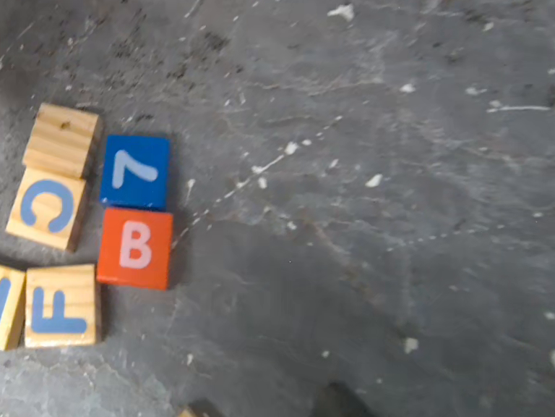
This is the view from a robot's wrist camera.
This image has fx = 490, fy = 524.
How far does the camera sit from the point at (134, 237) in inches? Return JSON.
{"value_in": 8.0}
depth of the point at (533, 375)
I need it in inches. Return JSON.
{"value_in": 9.0}
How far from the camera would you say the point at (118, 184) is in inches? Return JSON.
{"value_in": 8.1}
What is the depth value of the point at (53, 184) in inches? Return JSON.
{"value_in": 7.9}
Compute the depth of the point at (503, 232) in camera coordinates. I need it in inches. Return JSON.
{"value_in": 9.4}
